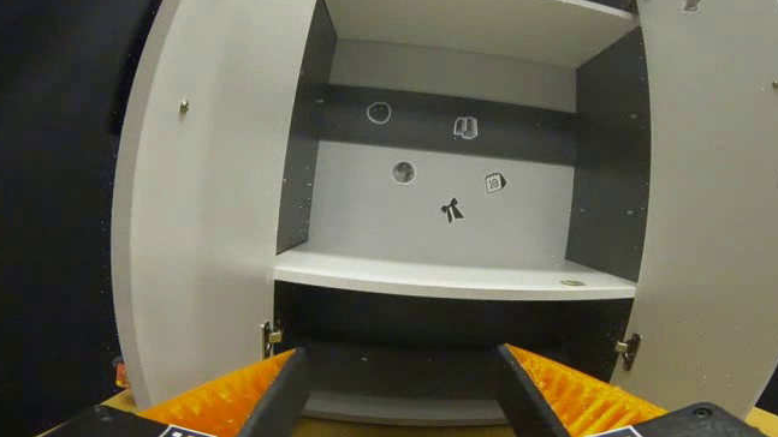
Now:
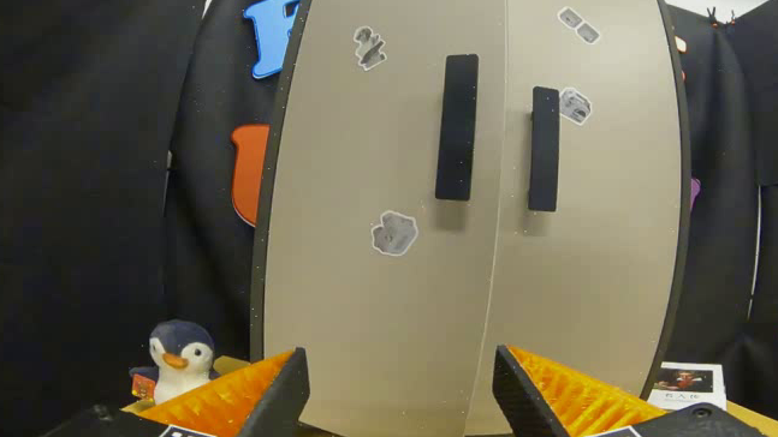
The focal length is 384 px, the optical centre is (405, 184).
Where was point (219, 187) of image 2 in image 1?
hidden
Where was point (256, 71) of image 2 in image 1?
hidden
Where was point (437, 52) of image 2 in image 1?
moved
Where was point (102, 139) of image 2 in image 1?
[79, 120]
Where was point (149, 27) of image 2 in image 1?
[130, 6]
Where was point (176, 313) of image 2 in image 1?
hidden
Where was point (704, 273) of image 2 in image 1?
hidden
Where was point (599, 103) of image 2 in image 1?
moved
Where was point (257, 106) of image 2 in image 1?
hidden
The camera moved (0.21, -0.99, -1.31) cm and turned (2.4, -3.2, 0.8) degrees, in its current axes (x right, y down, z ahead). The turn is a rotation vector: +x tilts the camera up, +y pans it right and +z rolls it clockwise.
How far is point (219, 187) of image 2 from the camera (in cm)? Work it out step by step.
In image 1: hidden, so can't triangulate
Depth by eye ~ 99.0 cm
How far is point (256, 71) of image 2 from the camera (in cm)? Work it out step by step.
In image 1: hidden, so can't triangulate
Depth by eye ~ 108.0 cm
